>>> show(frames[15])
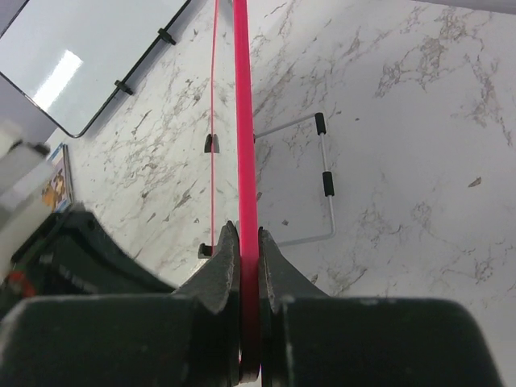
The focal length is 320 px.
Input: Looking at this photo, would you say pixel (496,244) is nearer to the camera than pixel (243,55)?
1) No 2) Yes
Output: 1
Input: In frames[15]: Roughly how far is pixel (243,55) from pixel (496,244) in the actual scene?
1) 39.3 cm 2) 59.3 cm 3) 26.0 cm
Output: 3
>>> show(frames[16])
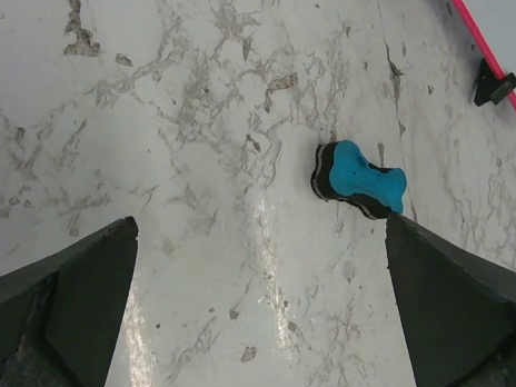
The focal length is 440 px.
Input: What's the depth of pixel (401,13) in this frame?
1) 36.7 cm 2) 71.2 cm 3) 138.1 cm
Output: 1
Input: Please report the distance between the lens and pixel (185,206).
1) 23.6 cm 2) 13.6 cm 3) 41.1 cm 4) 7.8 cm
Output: 1
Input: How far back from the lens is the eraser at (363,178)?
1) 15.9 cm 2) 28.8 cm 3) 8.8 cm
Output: 2
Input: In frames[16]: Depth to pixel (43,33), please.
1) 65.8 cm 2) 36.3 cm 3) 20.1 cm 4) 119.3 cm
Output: 3
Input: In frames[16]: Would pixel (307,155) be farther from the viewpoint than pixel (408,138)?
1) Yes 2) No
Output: 2
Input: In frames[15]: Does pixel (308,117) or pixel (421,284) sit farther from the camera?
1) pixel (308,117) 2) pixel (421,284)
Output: 1
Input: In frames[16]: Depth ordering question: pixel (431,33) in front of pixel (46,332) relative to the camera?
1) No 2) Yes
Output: 1
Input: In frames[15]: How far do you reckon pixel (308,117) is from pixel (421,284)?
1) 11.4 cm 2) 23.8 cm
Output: 2
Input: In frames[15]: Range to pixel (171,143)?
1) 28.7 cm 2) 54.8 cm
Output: 2
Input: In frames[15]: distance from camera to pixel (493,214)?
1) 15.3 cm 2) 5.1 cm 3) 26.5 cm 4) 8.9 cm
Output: 3
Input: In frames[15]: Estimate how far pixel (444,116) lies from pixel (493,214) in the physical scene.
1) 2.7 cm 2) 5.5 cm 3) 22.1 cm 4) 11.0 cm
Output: 4
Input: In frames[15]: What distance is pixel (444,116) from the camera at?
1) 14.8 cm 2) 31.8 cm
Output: 2
